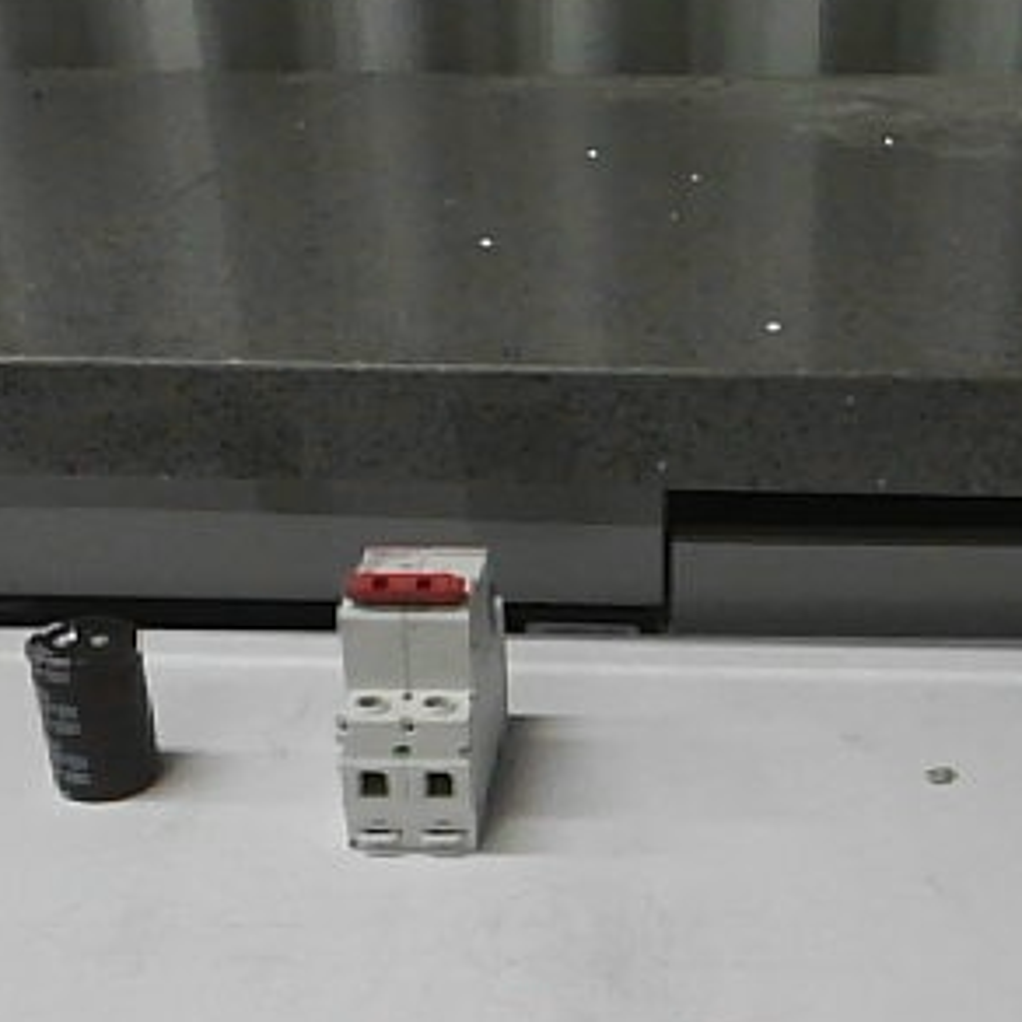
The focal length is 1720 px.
How long is it, the black cylinder?
about 5.1 cm

i need the depth for the black cylinder
about 47.9 cm

Estimate how far from the lens the red switch is.
about 45.6 cm

